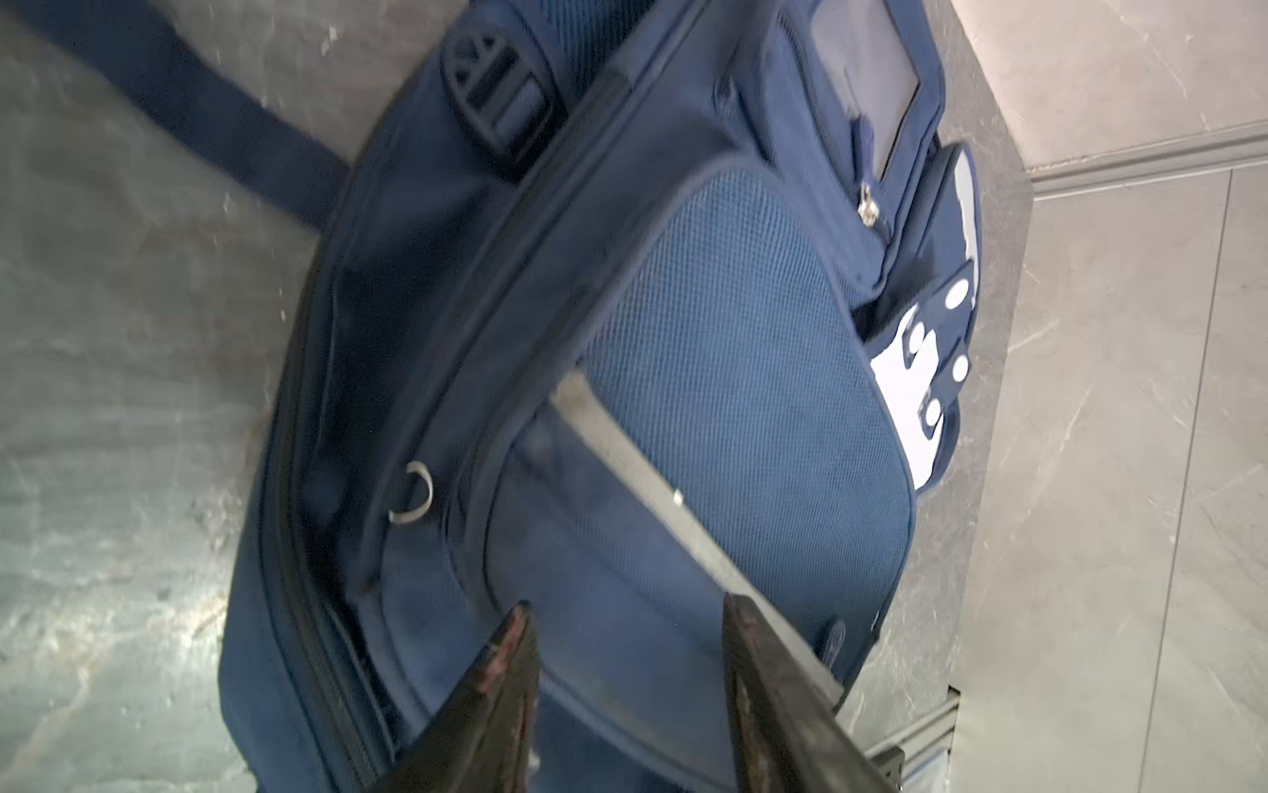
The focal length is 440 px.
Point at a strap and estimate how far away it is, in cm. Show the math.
Location: (116, 34)
Edges: (155, 122), (201, 61)
Size in pixels = sqrt((201 - 155)**2 + (122 - 61)**2) = 76 px
True size ~ 2.2 cm
Depth = focal length * true size / size in pixels = 440 * 2.2 / 76 = 12.7 cm
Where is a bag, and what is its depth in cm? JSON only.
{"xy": [627, 359], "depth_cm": 11.3}
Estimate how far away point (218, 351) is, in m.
0.141
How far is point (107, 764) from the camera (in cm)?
13.4
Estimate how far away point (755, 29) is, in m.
0.145
